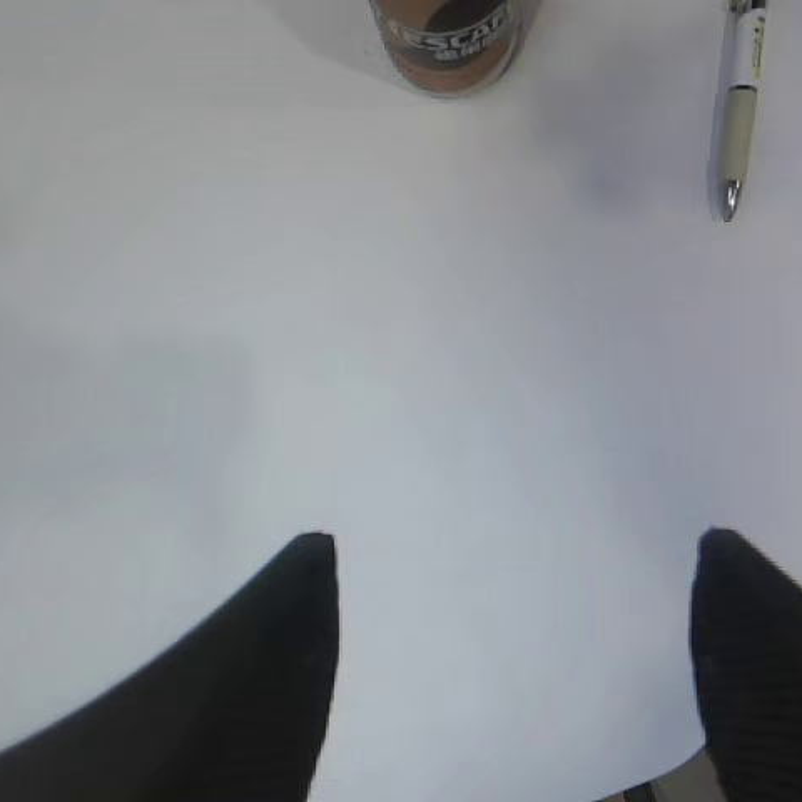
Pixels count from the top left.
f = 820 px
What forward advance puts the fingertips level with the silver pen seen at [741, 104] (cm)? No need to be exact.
26 cm forward.
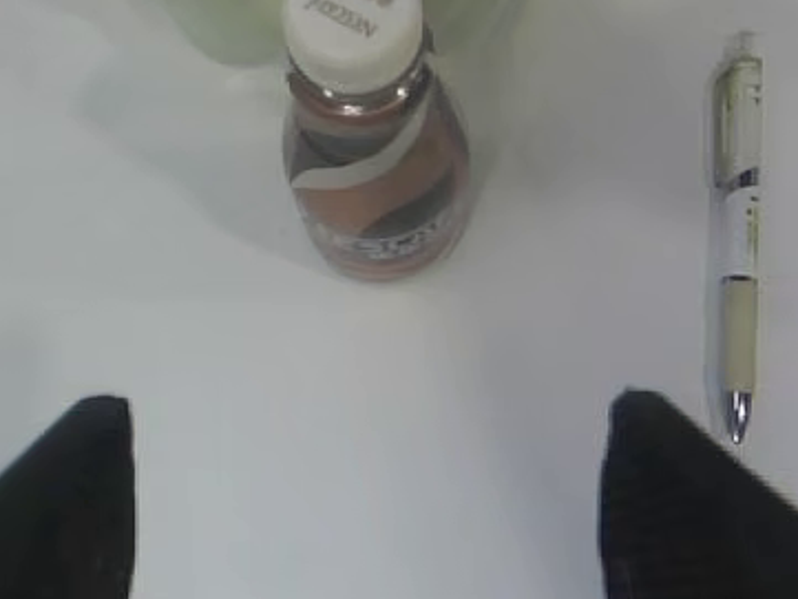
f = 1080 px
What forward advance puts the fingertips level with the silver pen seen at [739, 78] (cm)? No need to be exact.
29 cm forward.
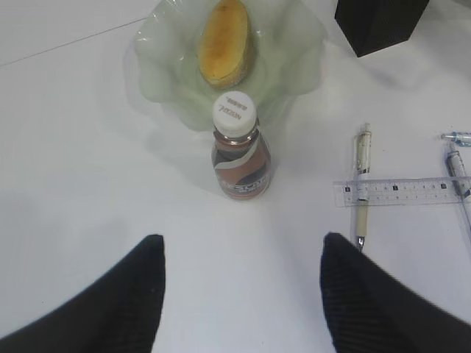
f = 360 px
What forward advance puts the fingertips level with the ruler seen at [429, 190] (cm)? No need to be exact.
26 cm forward.
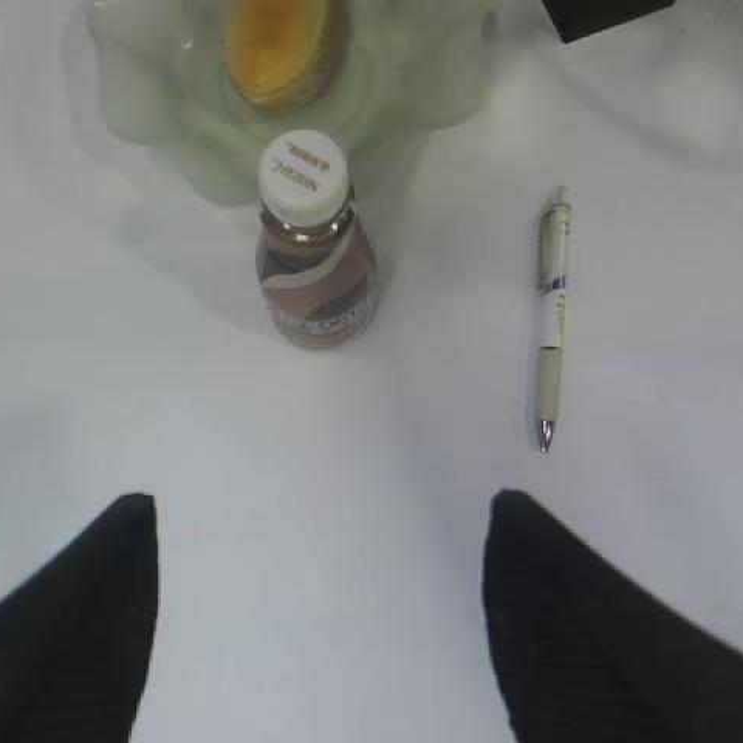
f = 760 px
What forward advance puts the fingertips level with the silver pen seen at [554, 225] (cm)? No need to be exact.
32 cm forward.
